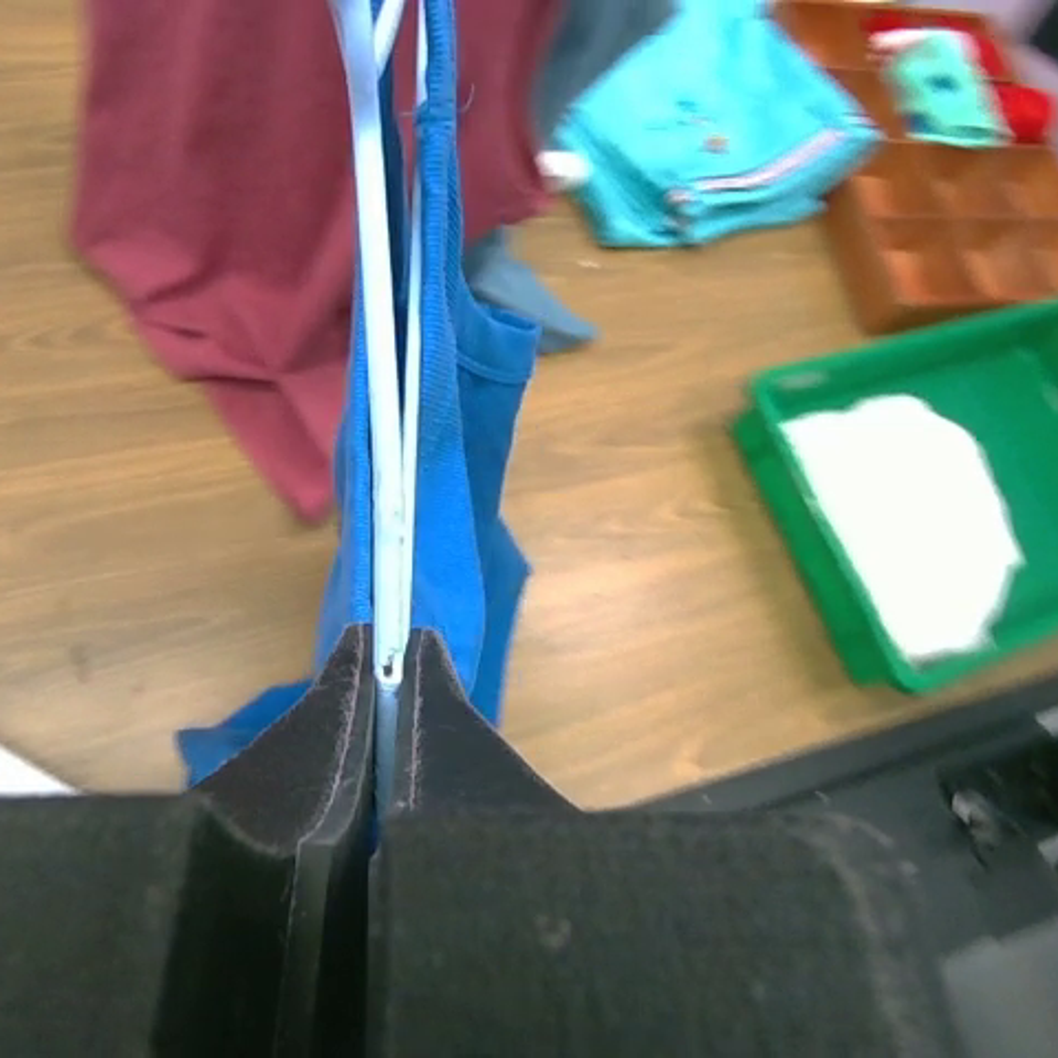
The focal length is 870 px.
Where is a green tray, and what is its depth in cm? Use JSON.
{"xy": [1034, 380], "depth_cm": 77.1}
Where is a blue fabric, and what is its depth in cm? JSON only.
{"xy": [717, 133], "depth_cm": 75.1}
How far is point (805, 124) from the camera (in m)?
0.740
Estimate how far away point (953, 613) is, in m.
0.634
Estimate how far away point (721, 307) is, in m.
0.718
